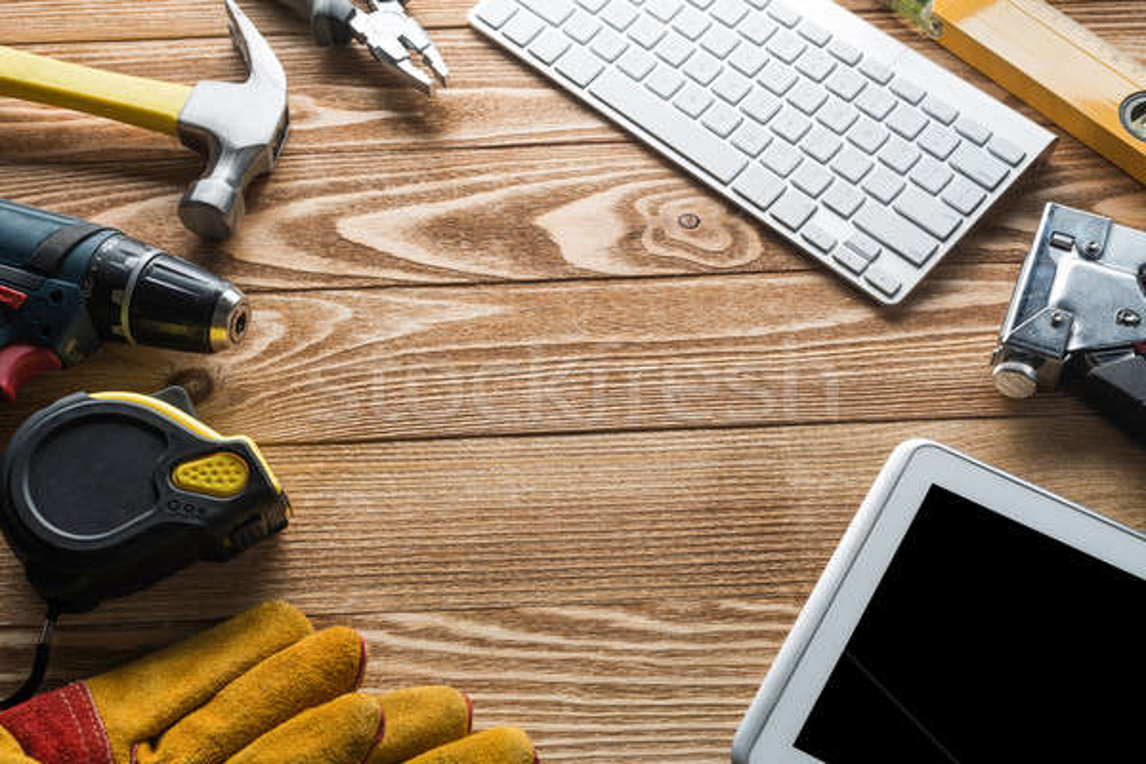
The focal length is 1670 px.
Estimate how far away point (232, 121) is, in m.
0.872
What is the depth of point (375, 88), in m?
0.923
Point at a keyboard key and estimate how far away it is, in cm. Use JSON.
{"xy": [669, 127], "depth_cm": 89.7}
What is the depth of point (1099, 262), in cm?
83.5
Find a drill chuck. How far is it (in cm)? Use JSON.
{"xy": [163, 300], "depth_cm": 81.9}
